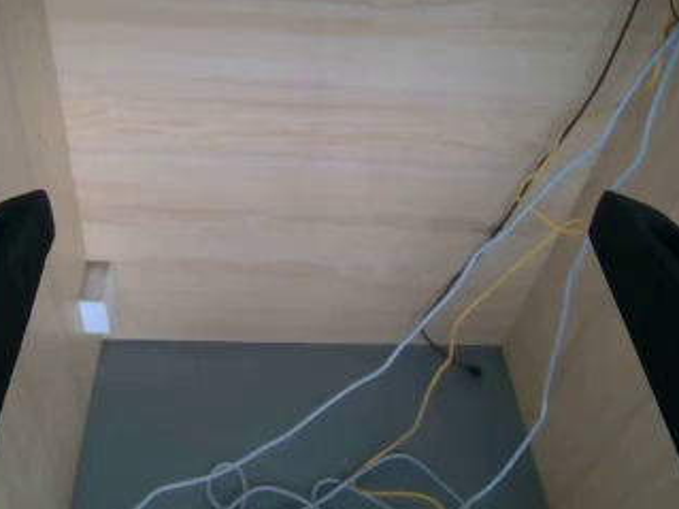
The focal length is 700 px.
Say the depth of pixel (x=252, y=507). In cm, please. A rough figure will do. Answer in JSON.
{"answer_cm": 108}
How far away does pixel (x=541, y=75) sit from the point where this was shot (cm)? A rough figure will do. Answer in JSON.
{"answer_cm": 93}
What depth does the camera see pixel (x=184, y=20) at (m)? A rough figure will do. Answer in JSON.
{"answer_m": 0.81}
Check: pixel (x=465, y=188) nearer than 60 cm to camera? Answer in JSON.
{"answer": false}
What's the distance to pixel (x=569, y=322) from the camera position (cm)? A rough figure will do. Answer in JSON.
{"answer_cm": 111}
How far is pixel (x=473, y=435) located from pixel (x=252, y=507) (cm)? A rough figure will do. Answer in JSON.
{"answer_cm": 38}
